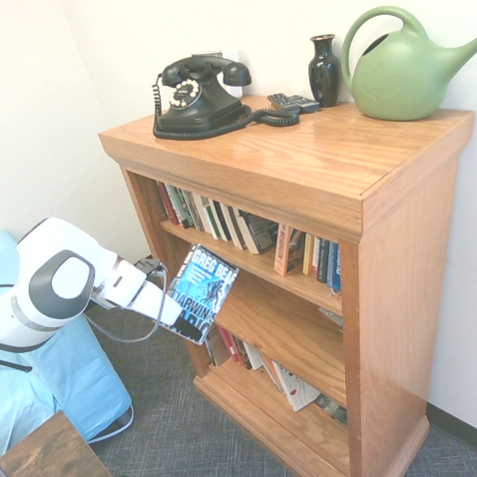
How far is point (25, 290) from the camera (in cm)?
55.1
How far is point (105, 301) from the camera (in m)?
0.653
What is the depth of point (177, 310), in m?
0.658
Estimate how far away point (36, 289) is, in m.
0.551
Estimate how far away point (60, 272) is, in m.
0.577
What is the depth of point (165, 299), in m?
0.649
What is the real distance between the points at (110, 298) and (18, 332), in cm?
13.5
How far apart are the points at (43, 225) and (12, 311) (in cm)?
13.4
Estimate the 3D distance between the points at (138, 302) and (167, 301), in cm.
4.6
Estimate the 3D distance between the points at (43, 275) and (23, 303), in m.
0.045
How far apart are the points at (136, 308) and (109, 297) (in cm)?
5.0
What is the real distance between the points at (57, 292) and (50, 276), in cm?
2.5
